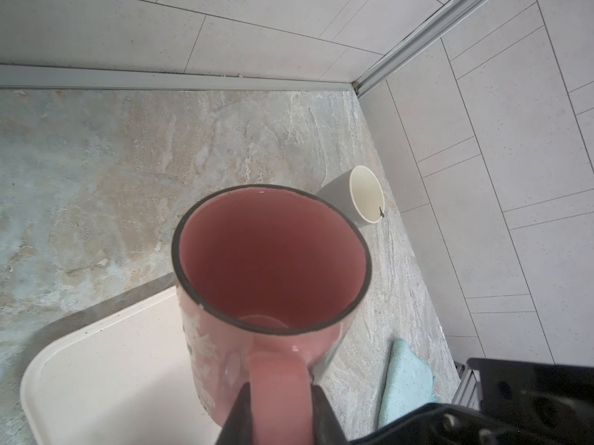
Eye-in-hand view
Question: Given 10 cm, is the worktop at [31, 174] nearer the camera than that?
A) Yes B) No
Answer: B)

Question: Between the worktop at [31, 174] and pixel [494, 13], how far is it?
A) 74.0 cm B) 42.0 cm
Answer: A)

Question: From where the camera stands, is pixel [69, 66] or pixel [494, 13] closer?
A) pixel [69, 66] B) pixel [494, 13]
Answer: A)

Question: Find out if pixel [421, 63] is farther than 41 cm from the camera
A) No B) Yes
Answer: B)

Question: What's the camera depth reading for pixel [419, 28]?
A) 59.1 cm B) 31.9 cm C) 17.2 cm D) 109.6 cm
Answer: A)

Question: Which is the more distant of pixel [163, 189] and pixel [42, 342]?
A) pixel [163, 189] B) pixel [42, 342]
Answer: A)

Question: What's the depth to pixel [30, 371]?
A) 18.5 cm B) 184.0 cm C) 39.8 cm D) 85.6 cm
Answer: A)

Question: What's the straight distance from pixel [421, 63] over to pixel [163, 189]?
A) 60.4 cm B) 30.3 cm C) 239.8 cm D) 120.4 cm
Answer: A)

